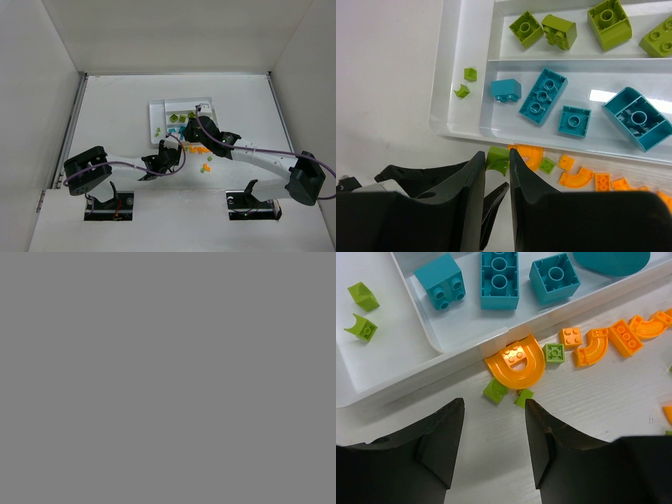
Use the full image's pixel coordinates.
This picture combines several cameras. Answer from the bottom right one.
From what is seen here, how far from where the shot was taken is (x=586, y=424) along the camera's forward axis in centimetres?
17.9

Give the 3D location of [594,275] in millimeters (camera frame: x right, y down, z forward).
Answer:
(87, -103, 197)

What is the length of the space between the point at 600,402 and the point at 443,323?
0.157 m

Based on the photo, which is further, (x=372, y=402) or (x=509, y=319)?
(x=509, y=319)

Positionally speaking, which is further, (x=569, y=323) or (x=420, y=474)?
(x=569, y=323)

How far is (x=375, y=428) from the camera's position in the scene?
0.557 ft

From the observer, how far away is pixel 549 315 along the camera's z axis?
157mm

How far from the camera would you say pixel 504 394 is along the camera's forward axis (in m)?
0.174

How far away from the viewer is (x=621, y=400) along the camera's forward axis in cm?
18.3

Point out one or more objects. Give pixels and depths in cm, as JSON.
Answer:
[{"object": "orange arch", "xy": [514, 362], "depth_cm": 17.5}]

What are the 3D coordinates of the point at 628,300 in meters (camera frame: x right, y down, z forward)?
(0.121, -0.079, 0.199)

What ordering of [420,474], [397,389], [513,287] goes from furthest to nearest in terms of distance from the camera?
[513,287], [397,389], [420,474]

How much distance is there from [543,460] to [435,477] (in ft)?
0.155

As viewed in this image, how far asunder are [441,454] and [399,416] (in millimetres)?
97

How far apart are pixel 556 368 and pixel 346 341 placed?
18.7 cm

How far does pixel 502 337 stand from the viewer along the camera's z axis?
14.8cm

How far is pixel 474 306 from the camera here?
0.185 metres

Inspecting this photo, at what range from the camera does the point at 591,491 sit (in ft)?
0.165
